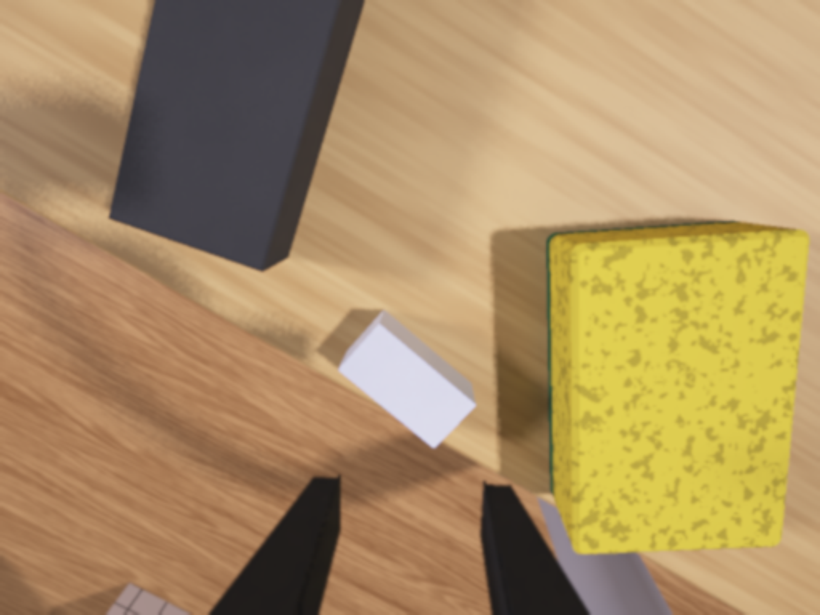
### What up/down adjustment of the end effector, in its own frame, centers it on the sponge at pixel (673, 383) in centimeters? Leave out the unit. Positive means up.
+0.3

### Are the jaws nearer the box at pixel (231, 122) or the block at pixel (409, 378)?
block

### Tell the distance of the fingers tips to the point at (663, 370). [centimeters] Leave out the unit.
10.3

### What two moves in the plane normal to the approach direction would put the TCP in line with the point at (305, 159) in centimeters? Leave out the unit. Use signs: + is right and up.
[-3.8, +7.3]

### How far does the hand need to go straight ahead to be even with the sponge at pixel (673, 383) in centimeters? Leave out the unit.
6.7

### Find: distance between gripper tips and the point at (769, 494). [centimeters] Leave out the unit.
14.0

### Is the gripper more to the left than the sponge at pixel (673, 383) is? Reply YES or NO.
YES

